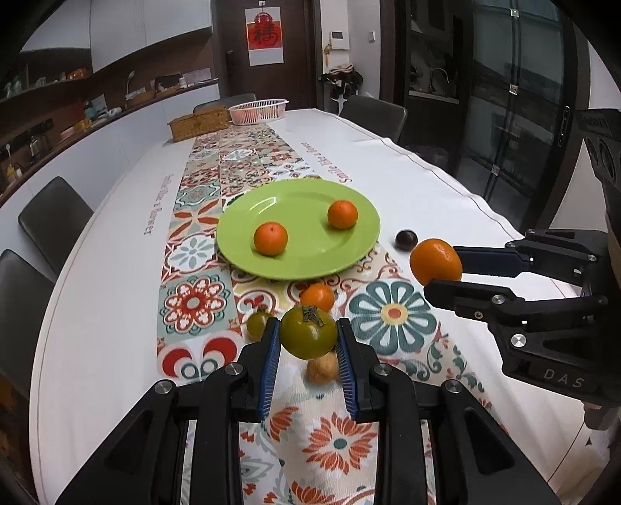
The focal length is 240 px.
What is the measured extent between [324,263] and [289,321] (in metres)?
0.155

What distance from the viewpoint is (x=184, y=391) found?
68mm

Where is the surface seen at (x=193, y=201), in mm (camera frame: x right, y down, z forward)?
(-220, -121, 412)

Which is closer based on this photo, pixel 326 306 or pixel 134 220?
pixel 326 306

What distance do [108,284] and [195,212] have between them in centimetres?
19.6

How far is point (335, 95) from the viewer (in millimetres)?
1789

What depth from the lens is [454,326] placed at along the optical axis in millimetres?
211

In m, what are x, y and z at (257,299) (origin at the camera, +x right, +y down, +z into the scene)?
(-0.053, 0.038, 0.250)

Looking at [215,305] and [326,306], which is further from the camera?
[215,305]

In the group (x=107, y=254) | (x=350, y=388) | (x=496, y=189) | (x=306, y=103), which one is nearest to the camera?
(x=350, y=388)

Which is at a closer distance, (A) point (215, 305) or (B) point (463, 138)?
(A) point (215, 305)

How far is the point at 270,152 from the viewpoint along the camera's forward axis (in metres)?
0.567

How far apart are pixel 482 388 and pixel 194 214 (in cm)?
47.1

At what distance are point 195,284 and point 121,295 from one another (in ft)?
0.408

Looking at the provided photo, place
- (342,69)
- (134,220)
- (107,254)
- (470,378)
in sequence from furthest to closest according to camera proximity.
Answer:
(342,69) → (134,220) → (107,254) → (470,378)

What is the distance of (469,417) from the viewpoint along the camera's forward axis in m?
0.050

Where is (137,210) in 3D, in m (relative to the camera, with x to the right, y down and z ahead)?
(-0.371, -0.116, 0.416)

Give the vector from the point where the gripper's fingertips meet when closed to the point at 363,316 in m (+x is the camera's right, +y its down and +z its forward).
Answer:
(0.056, 0.017, 0.098)

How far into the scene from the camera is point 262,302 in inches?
9.70

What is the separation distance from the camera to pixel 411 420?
5.2 cm

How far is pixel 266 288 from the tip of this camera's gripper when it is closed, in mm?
137

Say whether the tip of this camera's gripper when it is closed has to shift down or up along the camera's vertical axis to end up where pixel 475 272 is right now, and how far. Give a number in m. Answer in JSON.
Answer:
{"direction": "up", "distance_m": 0.029}

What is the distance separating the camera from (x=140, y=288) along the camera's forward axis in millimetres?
266

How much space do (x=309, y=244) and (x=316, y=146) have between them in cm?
40.5

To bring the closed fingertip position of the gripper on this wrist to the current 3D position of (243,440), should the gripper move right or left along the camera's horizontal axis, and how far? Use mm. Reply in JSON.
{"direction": "left", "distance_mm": 51}

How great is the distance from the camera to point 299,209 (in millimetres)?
354

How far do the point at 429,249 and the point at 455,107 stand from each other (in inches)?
104.48
